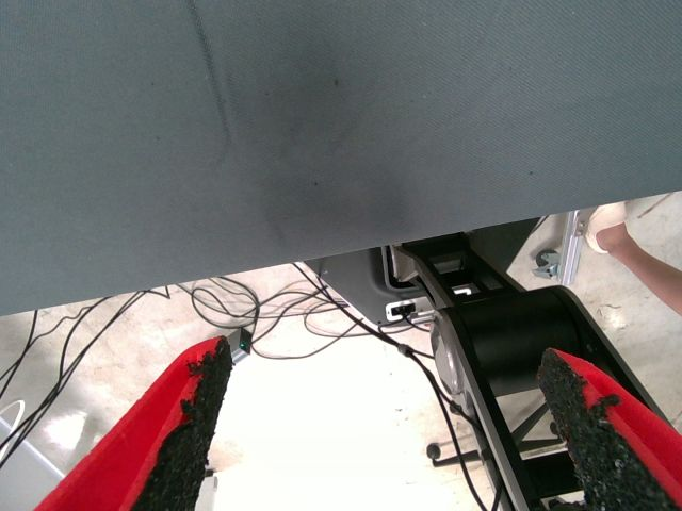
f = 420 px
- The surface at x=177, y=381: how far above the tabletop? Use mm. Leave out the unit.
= 128
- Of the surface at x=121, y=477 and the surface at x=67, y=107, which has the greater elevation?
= surface at x=121, y=477
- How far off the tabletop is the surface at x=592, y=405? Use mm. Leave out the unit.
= 141
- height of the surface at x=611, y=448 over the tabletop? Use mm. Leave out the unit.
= 148
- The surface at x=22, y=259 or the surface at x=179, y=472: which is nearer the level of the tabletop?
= surface at x=22, y=259
